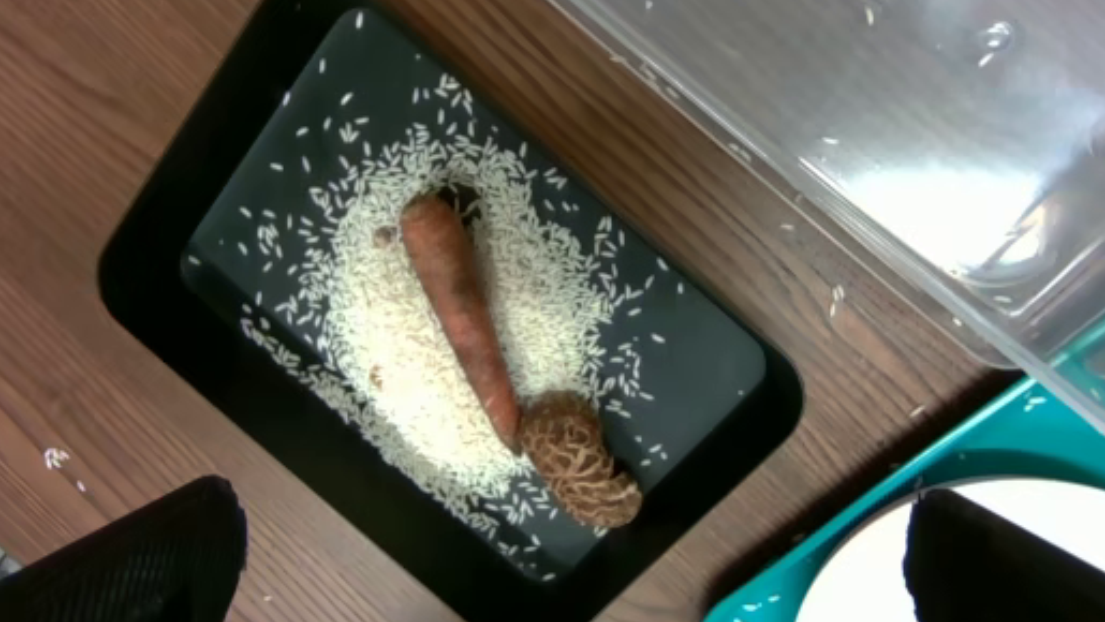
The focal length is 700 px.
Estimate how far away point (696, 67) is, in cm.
28.7
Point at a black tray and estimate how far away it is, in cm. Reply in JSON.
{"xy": [528, 575], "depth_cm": 34.7}
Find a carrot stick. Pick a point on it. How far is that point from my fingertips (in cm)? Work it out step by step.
Where the fingertips would meet: at (570, 517), depth ≈ 9.5 cm
Carrot stick: at (434, 234), depth ≈ 29.6 cm
Forward = object depth − fingertip depth = 29.6 − 9.5 = 20.1 cm
Right of the fingertips ≈ -5.9 cm
Down from the fingertips ≈ -4.9 cm
Total distance = √(forward² + right² + down²) = √(20.1² + (-5.9)² + (-4.9)²) = 21.5 cm
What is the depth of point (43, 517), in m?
0.39
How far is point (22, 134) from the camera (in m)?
0.34
